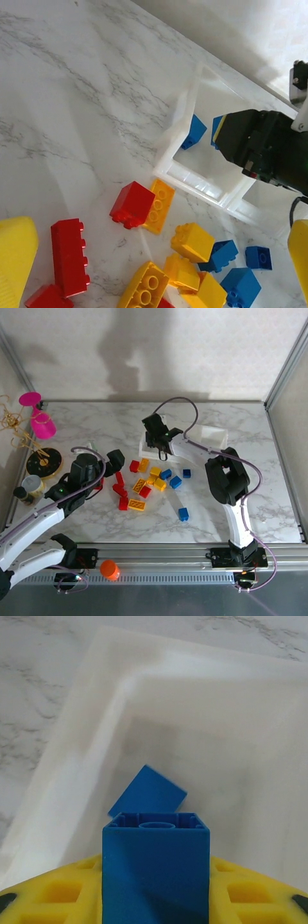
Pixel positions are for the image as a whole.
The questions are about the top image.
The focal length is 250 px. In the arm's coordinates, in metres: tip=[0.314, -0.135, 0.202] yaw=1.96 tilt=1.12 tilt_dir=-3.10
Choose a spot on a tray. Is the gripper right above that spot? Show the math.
Tray: pixel (176, 141)
Where the gripper would land: (46, 262)
Offset right in the picture: about 0.104 m
Offset up in the picture: about 0.135 m
Picture right, in the arm's axes = (cos(yaw), sin(yaw)) = (cos(1.96), sin(1.96)) = (-0.379, 0.925)
Picture up, in the arm's axes = (-sin(yaw), cos(yaw)) = (-0.925, -0.379)
Move = offset right * picture right + offset up * picture up = 0.104 * (-0.379, 0.925) + 0.135 * (-0.925, -0.379) = (-0.164, 0.045) m
Target = tip + move = (0.314, -0.135) + (-0.164, 0.045) = (0.150, -0.090) m
Distance to move = sqrt((-0.164)^2 + 0.045^2) = 0.170 m
Lined up (within 0.02 m)? 0.170 >= 0.02, so no
